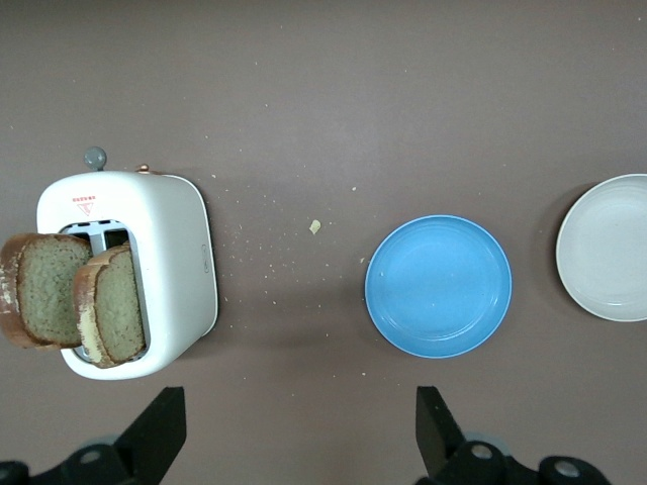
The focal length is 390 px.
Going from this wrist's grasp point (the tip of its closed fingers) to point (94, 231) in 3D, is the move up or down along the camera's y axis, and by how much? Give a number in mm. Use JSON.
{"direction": "up", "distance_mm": 78}

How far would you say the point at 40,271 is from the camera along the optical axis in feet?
1.127

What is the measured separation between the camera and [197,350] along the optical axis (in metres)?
0.579

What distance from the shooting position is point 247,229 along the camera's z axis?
1.823 ft

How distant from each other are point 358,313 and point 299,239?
135mm

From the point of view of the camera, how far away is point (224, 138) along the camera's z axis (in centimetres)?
54.3

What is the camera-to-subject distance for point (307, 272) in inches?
22.04

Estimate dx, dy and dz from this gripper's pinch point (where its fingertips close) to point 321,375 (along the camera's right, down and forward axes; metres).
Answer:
(0.003, 0.127, 0.412)

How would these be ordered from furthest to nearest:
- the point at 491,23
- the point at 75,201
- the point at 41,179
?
the point at 41,179 → the point at 491,23 → the point at 75,201

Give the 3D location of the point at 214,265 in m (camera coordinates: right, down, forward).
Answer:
(-0.161, 0.026, 0.563)

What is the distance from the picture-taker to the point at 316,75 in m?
0.529

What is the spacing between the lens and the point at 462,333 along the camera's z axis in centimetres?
55.5

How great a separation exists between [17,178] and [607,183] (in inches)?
32.11

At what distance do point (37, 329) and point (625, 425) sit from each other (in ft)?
2.451

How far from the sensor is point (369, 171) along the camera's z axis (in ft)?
1.776

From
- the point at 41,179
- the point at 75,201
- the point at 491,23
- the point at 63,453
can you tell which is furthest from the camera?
the point at 63,453

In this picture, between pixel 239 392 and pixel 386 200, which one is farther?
pixel 239 392

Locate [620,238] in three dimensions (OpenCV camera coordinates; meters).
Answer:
(0.393, -0.011, 0.519)

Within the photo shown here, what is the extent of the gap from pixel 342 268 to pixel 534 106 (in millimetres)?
341

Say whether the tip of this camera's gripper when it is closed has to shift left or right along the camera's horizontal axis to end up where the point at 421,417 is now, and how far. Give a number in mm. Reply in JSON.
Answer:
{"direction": "right", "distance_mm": 44}

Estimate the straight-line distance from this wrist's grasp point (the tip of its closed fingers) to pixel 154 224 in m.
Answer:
0.305

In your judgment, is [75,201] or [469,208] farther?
[469,208]

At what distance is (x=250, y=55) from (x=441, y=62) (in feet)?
0.846

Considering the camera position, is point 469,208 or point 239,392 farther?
point 239,392

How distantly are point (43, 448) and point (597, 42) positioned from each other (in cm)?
99.2

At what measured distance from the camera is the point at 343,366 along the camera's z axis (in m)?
0.573

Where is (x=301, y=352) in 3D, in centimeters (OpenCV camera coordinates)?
(-3.7, 15.4, 57.3)
